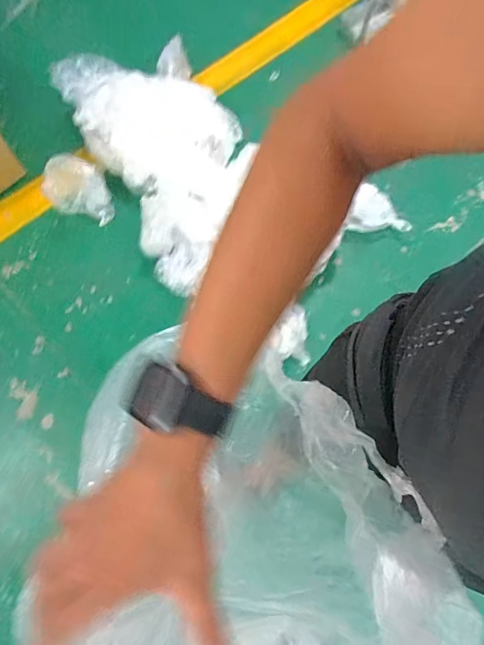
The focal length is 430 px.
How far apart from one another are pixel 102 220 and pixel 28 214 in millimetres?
285

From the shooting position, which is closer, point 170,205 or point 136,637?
point 136,637

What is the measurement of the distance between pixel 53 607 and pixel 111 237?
133.2 centimetres

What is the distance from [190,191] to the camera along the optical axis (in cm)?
137.7

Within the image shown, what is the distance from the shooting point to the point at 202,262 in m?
1.37

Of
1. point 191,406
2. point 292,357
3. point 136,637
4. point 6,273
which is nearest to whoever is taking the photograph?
point 191,406

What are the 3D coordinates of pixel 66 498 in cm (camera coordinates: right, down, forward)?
(-44.6, 44.8, 111.0)

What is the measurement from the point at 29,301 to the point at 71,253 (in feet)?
0.65

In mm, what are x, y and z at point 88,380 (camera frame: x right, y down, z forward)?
(-462, 174, 1317)

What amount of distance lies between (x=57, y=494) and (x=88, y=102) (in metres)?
1.19

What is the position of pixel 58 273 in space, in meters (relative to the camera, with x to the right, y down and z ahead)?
(-0.592, -0.159, 1.411)

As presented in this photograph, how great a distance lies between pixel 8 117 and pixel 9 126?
0.04 m

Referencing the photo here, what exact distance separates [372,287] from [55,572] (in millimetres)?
1195

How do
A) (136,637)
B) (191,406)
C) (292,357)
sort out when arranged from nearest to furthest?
(191,406)
(136,637)
(292,357)

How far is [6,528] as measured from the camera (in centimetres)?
115.4

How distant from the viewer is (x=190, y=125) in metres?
1.42

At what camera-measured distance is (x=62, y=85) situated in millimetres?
1641

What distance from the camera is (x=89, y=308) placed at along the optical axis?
1373 millimetres

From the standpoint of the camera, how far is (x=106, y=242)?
1.47 m

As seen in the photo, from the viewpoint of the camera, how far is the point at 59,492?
1.11m

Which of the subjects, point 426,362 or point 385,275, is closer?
point 426,362

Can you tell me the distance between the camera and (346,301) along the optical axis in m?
1.34

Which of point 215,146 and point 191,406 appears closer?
point 191,406
